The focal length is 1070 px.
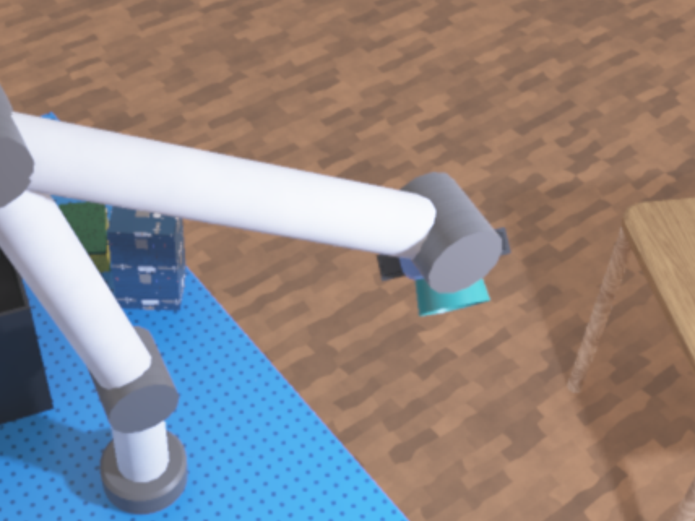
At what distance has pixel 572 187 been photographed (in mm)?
2411

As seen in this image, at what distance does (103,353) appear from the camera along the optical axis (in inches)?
35.53

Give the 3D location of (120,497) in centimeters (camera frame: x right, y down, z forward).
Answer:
(-22.3, 23.2, 106.3)

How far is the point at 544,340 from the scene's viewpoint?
6.929ft

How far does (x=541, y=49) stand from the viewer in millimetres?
2755

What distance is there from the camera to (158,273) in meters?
1.214

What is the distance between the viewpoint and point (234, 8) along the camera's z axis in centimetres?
280.1

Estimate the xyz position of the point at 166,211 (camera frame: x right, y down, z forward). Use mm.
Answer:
(-130, -35, 765)

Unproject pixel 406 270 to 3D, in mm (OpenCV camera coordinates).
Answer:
(54, 8, 983)

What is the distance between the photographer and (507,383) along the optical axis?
80.15 inches

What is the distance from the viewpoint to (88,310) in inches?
33.77

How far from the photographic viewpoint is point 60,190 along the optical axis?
28.93 inches
